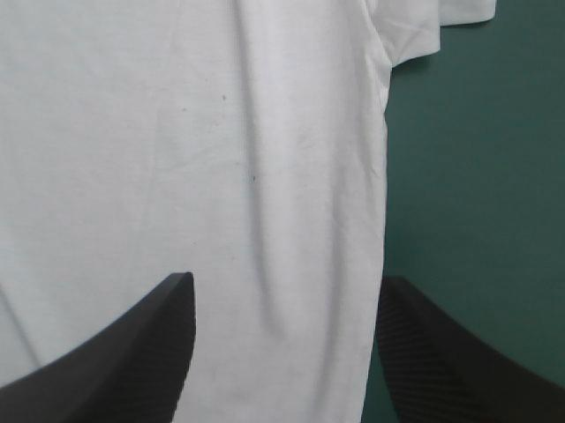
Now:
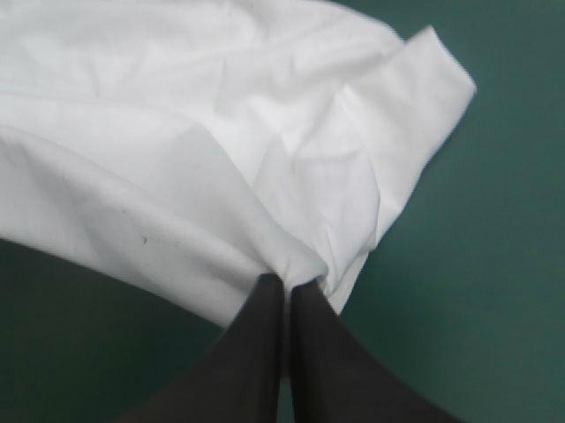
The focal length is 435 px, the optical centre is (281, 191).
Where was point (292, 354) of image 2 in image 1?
on the gripper
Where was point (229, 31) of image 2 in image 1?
out of view
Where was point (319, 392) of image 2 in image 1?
on the gripper
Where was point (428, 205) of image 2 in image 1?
out of view
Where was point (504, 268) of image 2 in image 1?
out of view
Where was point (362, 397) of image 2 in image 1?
on the gripper
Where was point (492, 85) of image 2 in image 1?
out of view
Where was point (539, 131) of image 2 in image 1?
out of view
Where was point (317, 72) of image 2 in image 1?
out of view
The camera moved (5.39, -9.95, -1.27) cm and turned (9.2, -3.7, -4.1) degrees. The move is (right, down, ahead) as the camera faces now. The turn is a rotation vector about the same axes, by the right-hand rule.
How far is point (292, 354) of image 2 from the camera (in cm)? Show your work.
Same point in image 1: it moves with the camera, so can't triangulate
Depth ≈ 10.0 cm
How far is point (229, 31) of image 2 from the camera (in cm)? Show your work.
Same point in image 1: out of view, so can't triangulate
Depth ≈ 29.3 cm
